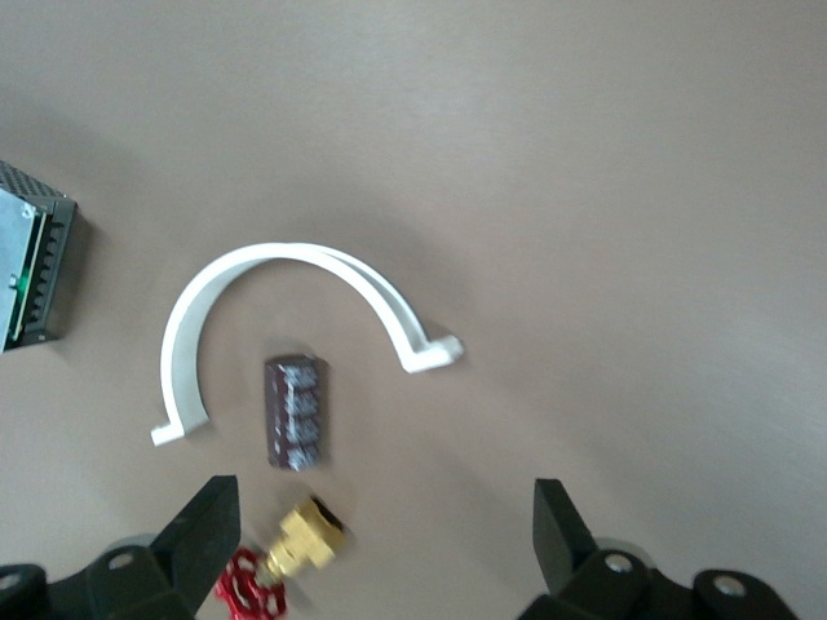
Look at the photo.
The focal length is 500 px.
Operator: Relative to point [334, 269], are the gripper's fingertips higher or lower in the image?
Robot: lower
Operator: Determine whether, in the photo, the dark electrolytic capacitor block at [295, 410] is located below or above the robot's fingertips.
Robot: above
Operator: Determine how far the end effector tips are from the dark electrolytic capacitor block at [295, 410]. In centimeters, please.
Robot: 12.7 centimeters
